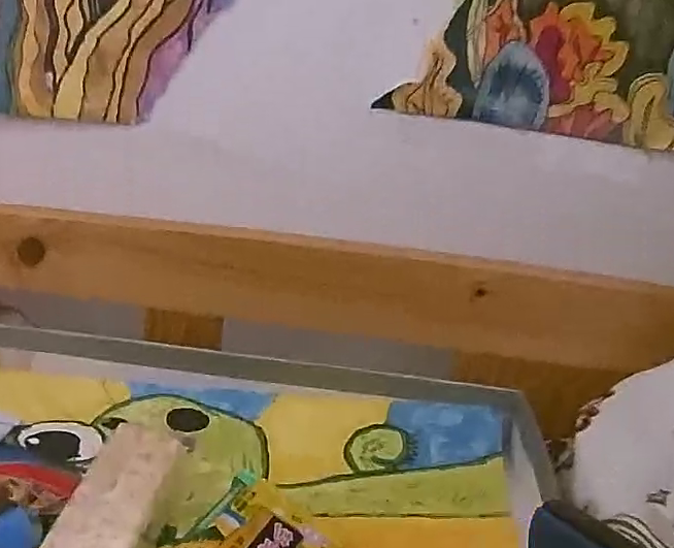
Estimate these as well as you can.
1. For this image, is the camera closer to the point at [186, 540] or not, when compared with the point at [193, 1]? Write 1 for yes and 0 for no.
1
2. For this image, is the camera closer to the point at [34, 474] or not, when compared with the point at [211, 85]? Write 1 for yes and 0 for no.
1
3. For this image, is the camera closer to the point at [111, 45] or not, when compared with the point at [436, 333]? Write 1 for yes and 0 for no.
0
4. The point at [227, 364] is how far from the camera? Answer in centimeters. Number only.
45
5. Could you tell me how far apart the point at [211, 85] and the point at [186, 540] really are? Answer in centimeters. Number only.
34
